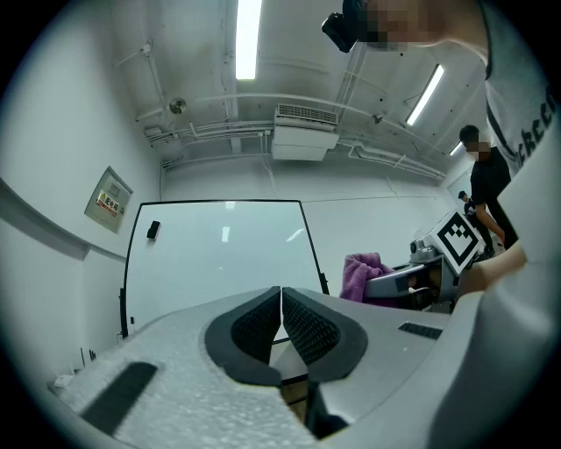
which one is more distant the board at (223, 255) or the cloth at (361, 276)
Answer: the board
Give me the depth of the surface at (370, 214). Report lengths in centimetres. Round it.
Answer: 199 centimeters
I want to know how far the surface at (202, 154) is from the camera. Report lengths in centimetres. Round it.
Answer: 197 centimeters
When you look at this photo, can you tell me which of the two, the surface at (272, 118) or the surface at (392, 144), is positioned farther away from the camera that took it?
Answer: the surface at (392, 144)
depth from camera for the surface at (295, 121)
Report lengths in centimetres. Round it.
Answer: 153 centimeters
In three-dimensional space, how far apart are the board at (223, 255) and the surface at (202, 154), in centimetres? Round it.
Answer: 212 centimeters
